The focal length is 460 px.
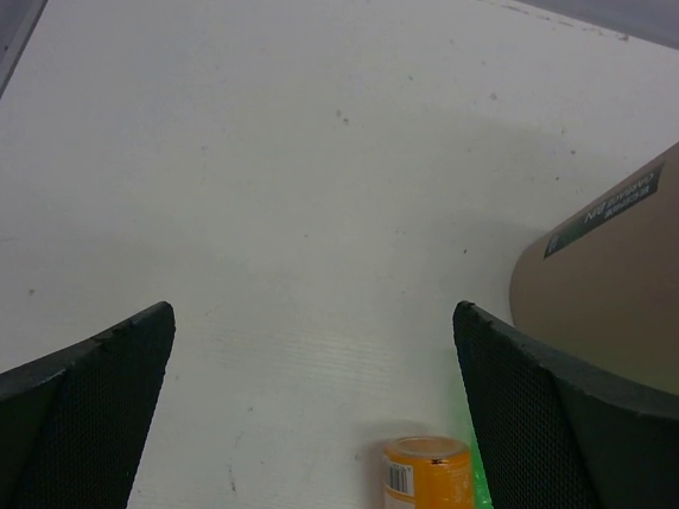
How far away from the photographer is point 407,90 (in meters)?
0.496

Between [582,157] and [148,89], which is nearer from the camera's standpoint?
[148,89]

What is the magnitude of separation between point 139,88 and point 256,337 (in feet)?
0.852

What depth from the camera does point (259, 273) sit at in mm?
396

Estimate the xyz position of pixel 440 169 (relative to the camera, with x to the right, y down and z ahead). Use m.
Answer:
(0.103, -0.087, 0.472)

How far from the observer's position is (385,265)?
42.4 cm

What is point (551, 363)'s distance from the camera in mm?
89

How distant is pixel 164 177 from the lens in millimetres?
406

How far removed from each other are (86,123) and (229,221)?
0.514ft

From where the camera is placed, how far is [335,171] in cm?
44.5

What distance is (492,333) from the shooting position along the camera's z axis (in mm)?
109

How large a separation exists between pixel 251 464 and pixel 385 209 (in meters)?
0.249

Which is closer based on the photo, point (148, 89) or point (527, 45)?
point (148, 89)

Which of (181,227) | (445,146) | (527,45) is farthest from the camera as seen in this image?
(527,45)

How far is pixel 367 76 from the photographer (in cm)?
49.1

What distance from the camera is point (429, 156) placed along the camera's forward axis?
474 mm

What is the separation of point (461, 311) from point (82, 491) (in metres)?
0.105

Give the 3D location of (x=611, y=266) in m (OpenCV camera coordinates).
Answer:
(0.181, 0.008, 0.307)

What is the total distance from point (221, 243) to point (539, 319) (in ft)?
0.914

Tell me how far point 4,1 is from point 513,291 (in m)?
0.554

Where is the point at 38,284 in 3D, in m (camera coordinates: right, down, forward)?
(-0.236, 0.023, 0.356)

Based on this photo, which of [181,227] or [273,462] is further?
[181,227]

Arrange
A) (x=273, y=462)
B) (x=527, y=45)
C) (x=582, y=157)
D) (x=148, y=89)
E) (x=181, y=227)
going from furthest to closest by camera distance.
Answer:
1. (x=527, y=45)
2. (x=582, y=157)
3. (x=148, y=89)
4. (x=181, y=227)
5. (x=273, y=462)
